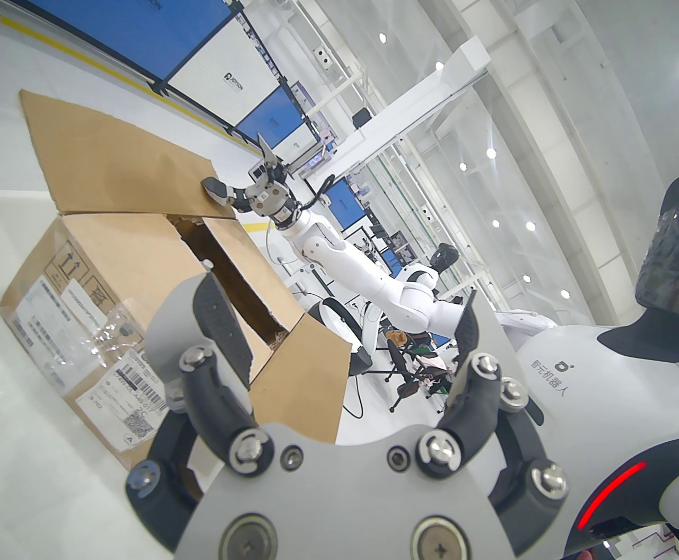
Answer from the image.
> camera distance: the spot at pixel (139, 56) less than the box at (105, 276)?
No.
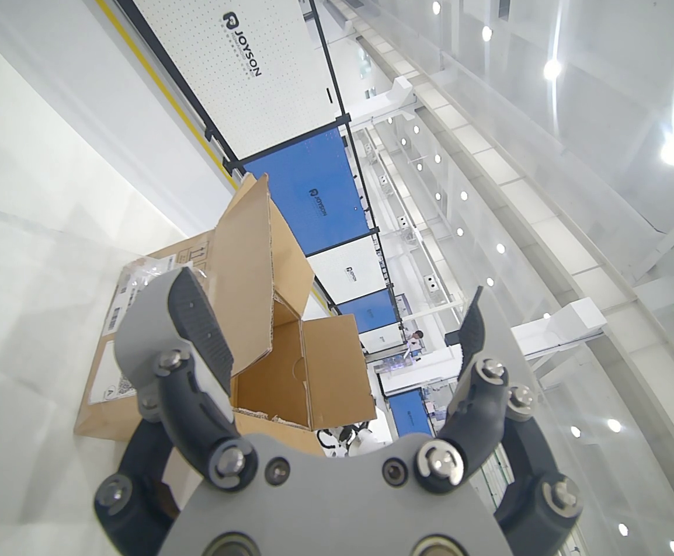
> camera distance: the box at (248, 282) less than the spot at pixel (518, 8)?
Yes.
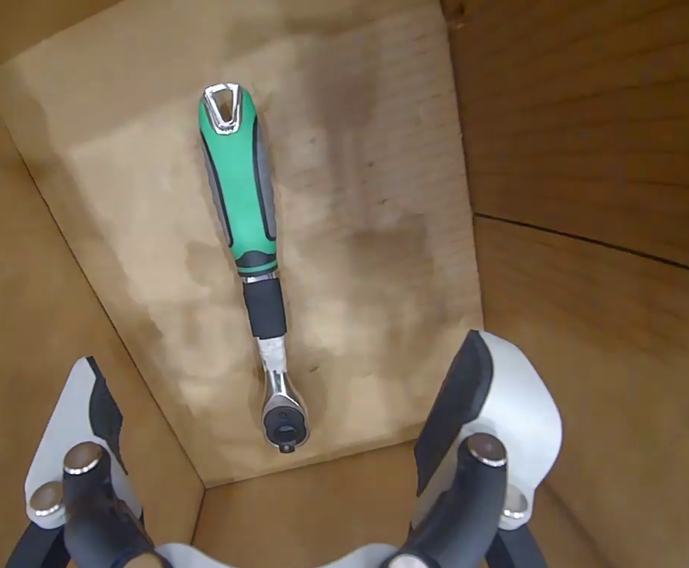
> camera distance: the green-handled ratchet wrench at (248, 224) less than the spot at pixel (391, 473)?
Yes.
